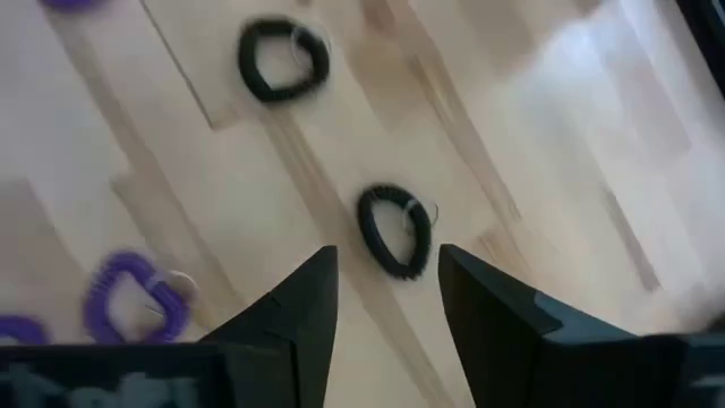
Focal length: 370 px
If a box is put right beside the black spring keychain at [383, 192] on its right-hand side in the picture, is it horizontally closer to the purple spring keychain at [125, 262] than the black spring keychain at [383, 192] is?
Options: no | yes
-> no
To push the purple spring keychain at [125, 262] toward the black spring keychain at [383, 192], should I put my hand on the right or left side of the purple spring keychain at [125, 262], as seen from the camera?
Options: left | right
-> left
